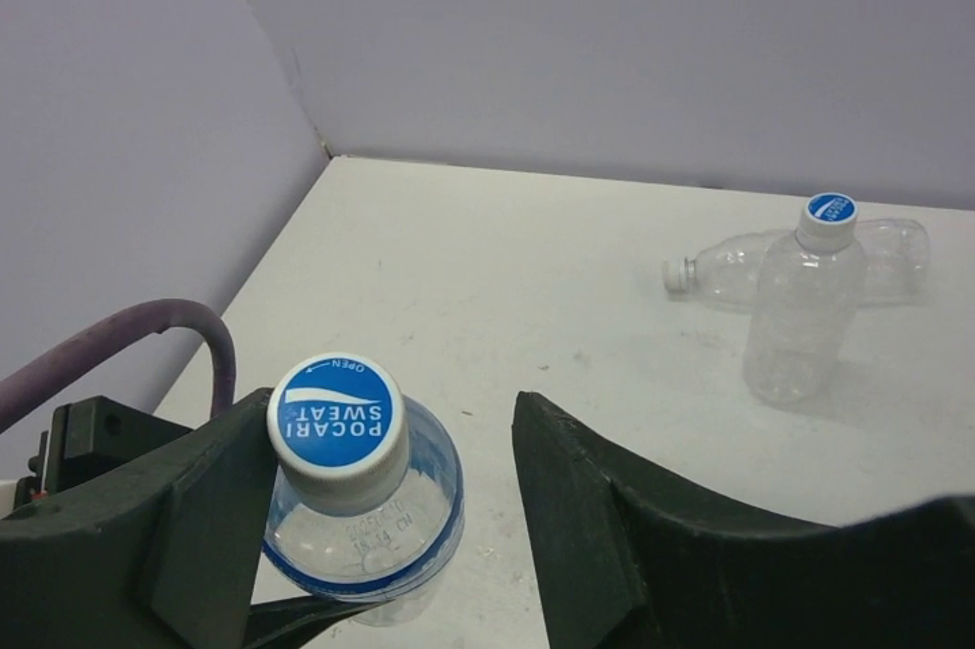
If the blue-labelled bottle at pixel (397, 532) had been mistakenly moved to exactly where the plain bottle at pixel (812, 270) is, which way would it need to go back in the image, right or left? Answer: left
If the plain bottle at pixel (812, 270) were nudged slightly to the right from the camera's view, would the plain bottle at pixel (812, 270) and the blue-and-white round screw cap at pixel (337, 417) end up closer together or further apart? Answer: further apart
Turning the image 90 degrees clockwise, in which half would the blue-and-white round screw cap at pixel (337, 417) land, bottom or top? Answer: top
